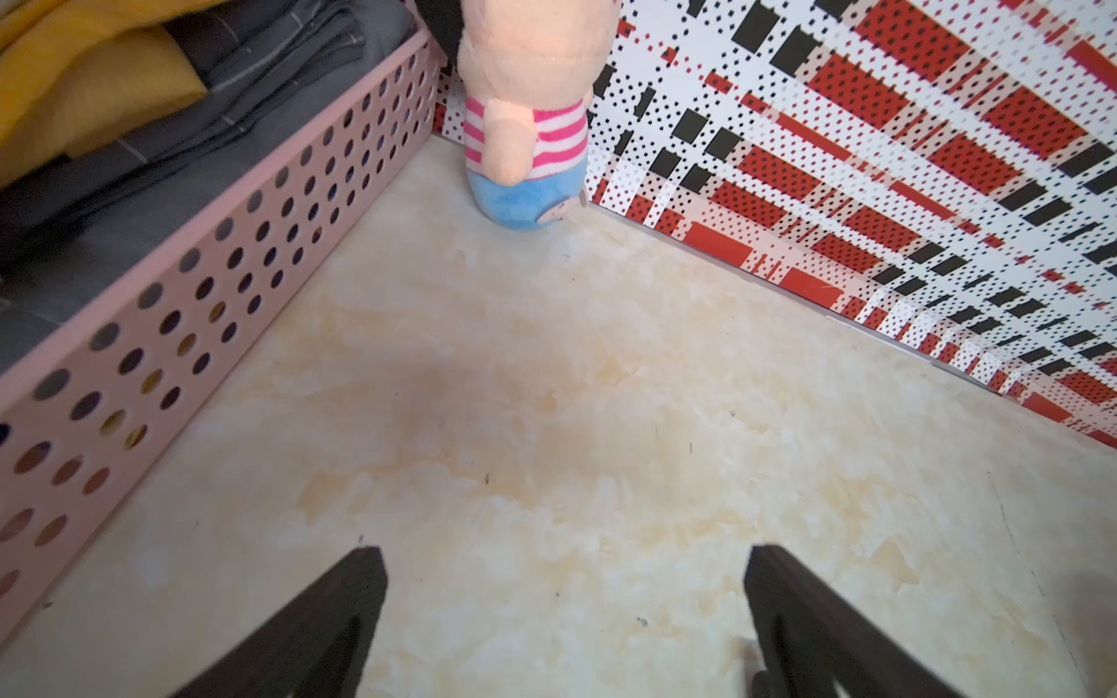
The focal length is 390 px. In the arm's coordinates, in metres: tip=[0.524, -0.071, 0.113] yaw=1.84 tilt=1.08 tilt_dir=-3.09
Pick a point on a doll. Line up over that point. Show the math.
Doll: at (527, 139)
Going straight down, the gripper lands at: (480, 586)
Offset right in the image ≈ -0.011 m (measured parallel to the ground, though from here the point appears right of the landing spot)
Offset up in the image ≈ 0.188 m
Image right, in the arm's axes = (cos(yaw), sin(yaw)) = (cos(1.84), sin(1.84)) = (-0.266, 0.964)
Image up, in the arm's axes = (-sin(yaw), cos(yaw)) = (-0.964, -0.266)
Move = offset right × image right + offset up × image up = -0.011 × (-0.266, 0.964) + 0.188 × (-0.964, -0.266) = (-0.178, -0.061) m
Goal = tip + move = (0.524, -0.071) + (-0.178, -0.061) = (0.346, -0.132) m
Length of the move = √((-0.178)² + (-0.061)²) = 0.188 m
Lined up before moving (within 0.02 m)? 0.188 ≥ 0.02, so no
